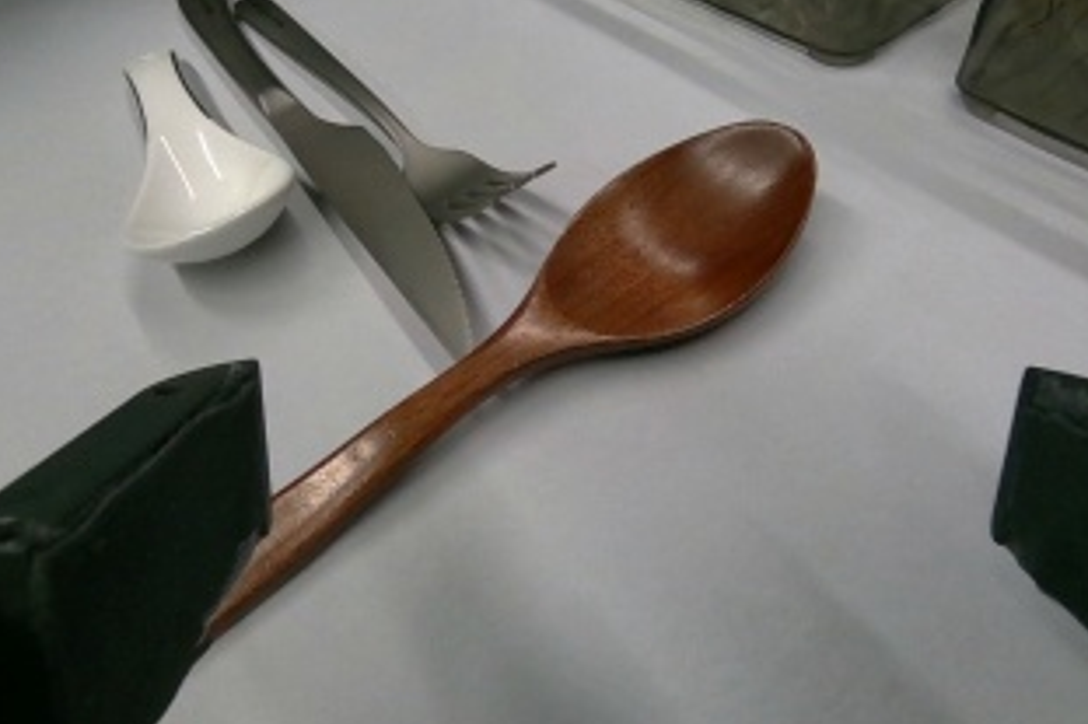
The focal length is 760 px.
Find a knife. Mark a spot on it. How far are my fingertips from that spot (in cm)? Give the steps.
Where the fingertips would meet: at (612, 374), depth: about 11.2 cm
Knife: at (344, 159), depth: about 20.3 cm
Forward = object depth - fingertip depth = 20.3 - 11.2 = 9.1 cm
Right of the fingertips: about -6.4 cm
Down from the fingertips: about -5.2 cm
Straight-line distance = sqrt(forward^2 + right^2 + down^2) = sqrt(9.1^2 + (-6.4)^2 + (-5.2)^2) = 12.3 cm
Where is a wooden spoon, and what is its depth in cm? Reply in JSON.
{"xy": [669, 250], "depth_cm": 15.6}
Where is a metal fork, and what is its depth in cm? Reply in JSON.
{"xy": [456, 180], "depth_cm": 19.4}
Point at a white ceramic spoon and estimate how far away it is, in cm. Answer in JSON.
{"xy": [215, 180], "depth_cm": 18.9}
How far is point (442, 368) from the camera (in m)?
0.158
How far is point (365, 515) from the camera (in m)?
0.140
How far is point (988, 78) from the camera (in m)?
0.181
